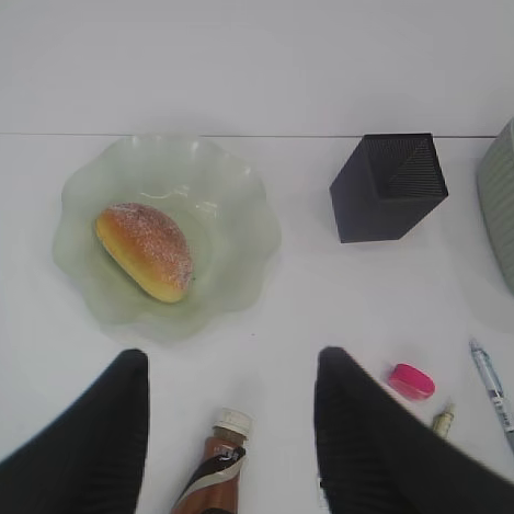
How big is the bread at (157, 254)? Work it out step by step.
True size ≈ 10.8 cm
Edge pixels: (110, 207), (187, 284)
Apparent size = √((187 - 110)² + (284 - 207)²) = 109 px
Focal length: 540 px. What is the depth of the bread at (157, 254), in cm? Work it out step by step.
Distance = focal length · true size / apparent size = 540 · 10.8 / 109 = 53.5 cm
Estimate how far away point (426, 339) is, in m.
0.572
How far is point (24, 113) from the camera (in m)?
0.617
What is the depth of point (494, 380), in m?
0.554
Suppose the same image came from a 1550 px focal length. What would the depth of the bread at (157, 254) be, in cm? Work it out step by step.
Distance = focal length · true size / apparent size = 1550 · 10.8 / 109 = 153.6 cm
